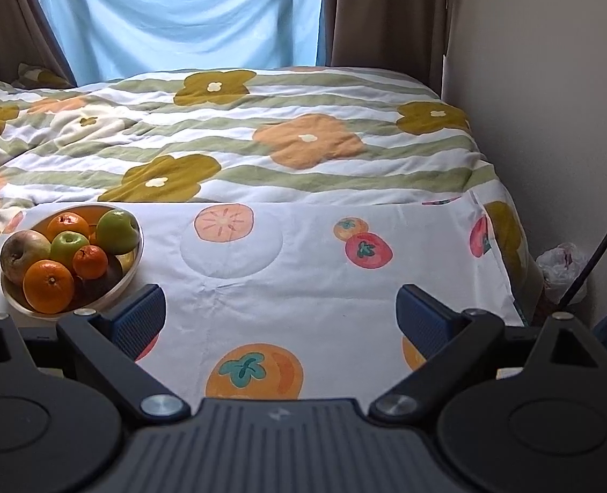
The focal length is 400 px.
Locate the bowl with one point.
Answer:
(122, 284)

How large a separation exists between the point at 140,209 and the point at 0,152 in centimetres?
84.7

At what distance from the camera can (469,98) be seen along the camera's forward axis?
51.51 inches

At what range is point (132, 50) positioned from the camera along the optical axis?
151.1 cm

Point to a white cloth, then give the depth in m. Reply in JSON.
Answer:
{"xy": [326, 284], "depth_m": 0.461}

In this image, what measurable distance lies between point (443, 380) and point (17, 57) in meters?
2.104

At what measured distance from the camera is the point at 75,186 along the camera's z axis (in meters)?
0.895

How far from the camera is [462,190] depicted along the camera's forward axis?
0.876 metres

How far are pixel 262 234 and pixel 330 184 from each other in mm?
420

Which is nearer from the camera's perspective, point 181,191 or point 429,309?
point 429,309

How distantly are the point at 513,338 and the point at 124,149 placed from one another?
44.50 inches

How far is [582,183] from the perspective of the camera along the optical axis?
2.583 feet

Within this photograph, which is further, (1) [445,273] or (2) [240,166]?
(2) [240,166]

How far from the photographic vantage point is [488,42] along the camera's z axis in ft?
3.597

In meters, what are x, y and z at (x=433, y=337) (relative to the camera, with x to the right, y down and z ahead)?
(0.038, 0.027, 0.111)

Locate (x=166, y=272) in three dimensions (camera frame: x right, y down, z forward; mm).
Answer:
(-165, 34, 464)

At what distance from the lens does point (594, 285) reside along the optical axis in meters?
0.757

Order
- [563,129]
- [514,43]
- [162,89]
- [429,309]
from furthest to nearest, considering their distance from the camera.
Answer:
[162,89]
[514,43]
[563,129]
[429,309]

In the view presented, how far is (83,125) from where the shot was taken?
42.60 inches
